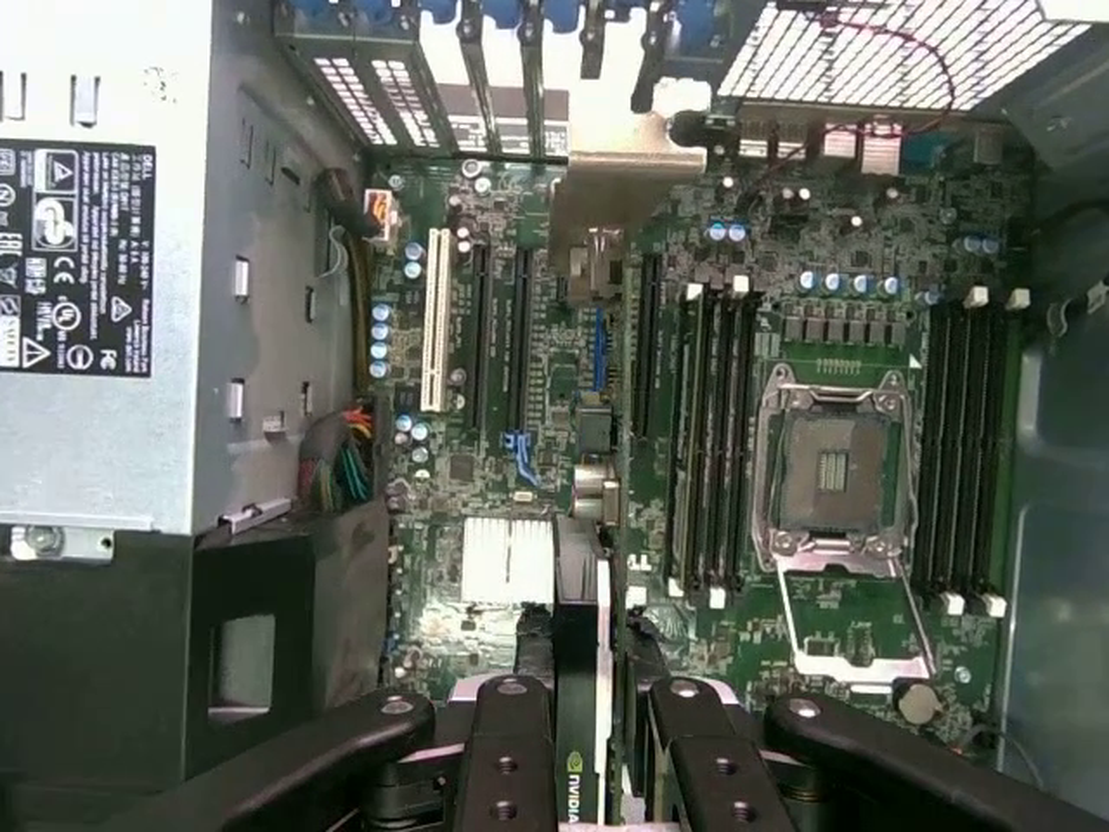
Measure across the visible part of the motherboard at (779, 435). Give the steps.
Physical size: about 30.5 cm
Opposite edges: (393, 431), (1011, 438)
Size in pixels = sqrt((1011 - 393)^2 + (438 - 431)^2) = 618 px
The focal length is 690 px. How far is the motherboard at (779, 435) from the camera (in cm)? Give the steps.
Depth = focal length * physical size / size in pixels = 690 * 30.5 / 618 = 34.1 cm
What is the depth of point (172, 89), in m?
0.187
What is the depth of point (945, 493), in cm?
33.1
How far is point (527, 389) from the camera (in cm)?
33.3
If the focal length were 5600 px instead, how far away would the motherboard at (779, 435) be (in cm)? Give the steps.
Depth = focal length * physical size / size in pixels = 5600 * 30.5 / 618 = 276.4 cm
